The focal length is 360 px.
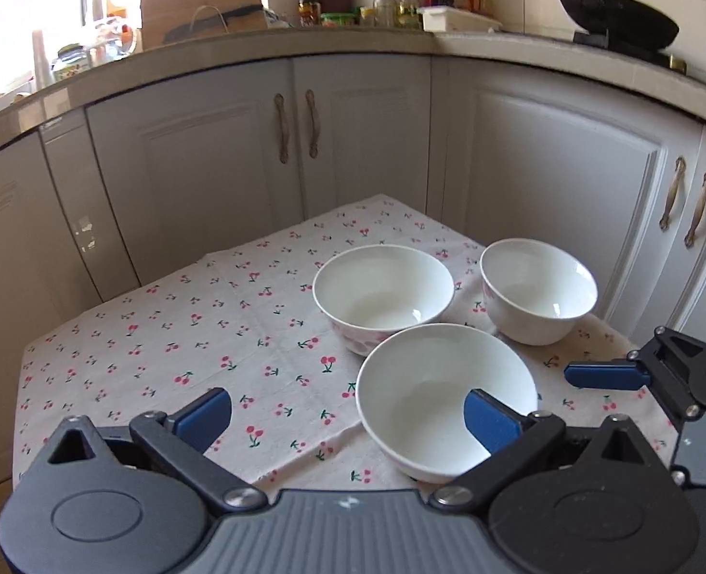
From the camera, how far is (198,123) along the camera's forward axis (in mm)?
539

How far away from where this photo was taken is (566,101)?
52.9 cm

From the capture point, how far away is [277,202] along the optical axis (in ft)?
2.356

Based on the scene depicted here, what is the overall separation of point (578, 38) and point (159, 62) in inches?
35.99

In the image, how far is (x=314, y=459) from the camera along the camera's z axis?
21.4 cm

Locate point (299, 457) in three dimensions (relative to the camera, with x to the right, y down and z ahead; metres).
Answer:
(-0.034, 0.110, 0.212)

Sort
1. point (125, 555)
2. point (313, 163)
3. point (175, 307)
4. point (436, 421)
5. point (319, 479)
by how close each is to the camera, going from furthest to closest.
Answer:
1. point (313, 163)
2. point (175, 307)
3. point (436, 421)
4. point (319, 479)
5. point (125, 555)

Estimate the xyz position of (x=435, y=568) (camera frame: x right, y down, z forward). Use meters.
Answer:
(0.011, 0.038, 0.037)

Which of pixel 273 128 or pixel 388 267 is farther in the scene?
pixel 273 128

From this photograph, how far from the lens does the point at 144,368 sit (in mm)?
284

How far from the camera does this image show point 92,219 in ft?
1.623

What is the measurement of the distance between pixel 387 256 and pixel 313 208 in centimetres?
49.0

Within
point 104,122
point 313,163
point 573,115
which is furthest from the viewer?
point 313,163

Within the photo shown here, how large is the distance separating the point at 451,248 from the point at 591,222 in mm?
415

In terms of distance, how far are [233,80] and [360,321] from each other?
0.501 m

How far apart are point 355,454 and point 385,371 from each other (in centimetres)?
5.9

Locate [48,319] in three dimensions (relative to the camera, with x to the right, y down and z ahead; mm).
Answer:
(-583, 52, 501)

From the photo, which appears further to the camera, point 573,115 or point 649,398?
point 573,115

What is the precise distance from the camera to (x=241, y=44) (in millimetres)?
466

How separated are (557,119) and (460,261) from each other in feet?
1.485

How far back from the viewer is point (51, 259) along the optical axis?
0.468 metres

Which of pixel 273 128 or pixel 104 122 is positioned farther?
pixel 273 128

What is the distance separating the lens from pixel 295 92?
610 mm
